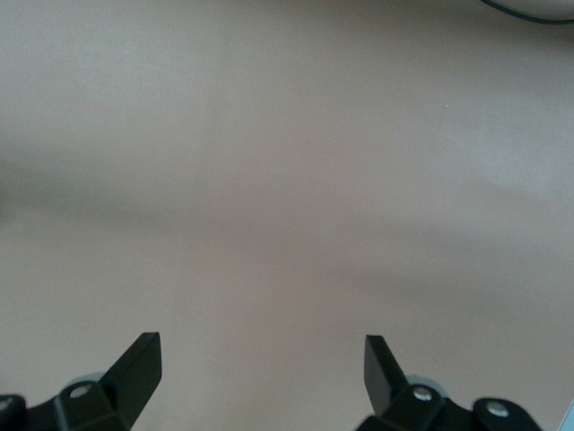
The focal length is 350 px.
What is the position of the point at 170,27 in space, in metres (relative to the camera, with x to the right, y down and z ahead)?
(-0.172, -0.276, 0.501)

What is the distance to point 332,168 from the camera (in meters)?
0.545

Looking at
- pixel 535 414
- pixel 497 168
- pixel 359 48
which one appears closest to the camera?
pixel 359 48

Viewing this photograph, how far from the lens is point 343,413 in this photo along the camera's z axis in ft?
2.133

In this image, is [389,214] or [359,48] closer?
[359,48]

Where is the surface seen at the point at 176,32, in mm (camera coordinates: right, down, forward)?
(-165, -269, 503)

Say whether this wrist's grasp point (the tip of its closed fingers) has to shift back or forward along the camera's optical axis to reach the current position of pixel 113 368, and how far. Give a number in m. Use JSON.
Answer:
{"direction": "back", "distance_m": 0.044}

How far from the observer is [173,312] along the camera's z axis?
60.7cm

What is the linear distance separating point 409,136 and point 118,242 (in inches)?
19.73

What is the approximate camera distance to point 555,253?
57.0cm

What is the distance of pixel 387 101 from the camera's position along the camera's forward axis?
52.1cm

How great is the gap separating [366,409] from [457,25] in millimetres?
662

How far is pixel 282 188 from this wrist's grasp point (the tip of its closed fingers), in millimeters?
404

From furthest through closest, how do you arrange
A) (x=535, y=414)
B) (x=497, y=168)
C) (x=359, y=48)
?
1. (x=535, y=414)
2. (x=497, y=168)
3. (x=359, y=48)

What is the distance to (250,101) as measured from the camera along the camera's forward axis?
20.62 inches

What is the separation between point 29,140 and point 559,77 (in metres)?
0.814

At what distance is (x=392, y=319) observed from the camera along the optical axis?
0.603 meters

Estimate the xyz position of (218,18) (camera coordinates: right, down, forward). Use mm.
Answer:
(-102, -287, 498)

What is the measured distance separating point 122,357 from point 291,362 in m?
0.546

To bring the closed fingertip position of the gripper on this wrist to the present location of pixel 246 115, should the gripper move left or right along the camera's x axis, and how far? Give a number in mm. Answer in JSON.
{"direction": "left", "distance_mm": 55}

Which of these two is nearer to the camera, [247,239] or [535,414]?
[247,239]

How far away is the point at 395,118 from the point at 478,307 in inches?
13.96

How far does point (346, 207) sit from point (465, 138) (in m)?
0.210

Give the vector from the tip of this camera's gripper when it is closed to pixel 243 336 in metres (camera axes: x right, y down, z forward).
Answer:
(-0.070, 0.152, 0.452)

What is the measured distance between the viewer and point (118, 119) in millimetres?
532

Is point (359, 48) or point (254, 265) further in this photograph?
point (254, 265)

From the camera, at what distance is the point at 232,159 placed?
1.784ft
